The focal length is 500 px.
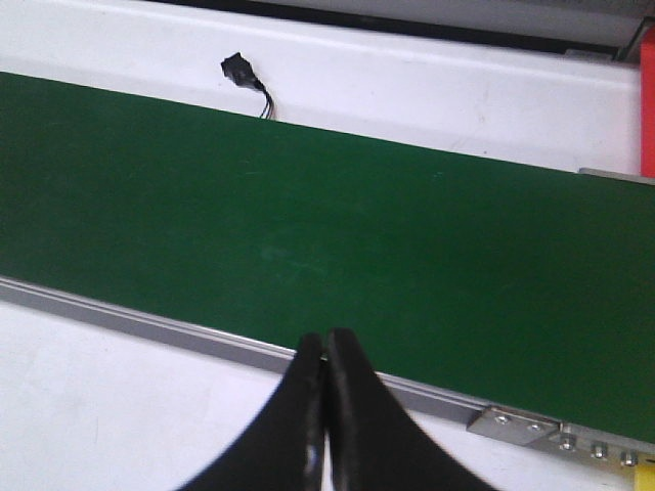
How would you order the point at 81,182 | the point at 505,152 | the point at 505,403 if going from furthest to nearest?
the point at 505,152
the point at 81,182
the point at 505,403

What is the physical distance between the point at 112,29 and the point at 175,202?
0.933 feet

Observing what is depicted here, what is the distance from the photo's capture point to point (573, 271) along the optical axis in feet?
0.910

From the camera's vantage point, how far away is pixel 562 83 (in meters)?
0.425

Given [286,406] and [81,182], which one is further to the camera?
[81,182]

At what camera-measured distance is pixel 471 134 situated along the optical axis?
1.340 feet

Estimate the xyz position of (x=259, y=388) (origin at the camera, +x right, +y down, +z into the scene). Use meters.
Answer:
(-0.042, 0.101, 0.329)

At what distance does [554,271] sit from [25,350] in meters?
0.345

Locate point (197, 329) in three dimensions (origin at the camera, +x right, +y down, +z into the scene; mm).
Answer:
(-71, 54, 281)

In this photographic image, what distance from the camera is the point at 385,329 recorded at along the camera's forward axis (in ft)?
0.880

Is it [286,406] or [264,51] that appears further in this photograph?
[264,51]

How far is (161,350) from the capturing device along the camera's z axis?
13.54 inches

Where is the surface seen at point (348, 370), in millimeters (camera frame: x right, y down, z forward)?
(4, 25, 93)

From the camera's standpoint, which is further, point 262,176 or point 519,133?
point 519,133

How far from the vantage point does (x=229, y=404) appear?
325mm

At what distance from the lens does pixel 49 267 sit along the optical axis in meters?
0.298

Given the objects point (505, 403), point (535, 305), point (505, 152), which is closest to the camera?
point (505, 403)

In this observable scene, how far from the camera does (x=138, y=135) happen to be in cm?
34.0

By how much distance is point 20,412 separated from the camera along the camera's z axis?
33.0cm

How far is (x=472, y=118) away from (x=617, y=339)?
21.8 centimetres

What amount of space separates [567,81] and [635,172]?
0.097 metres

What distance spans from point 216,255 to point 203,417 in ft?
0.357

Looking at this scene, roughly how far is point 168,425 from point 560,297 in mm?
246
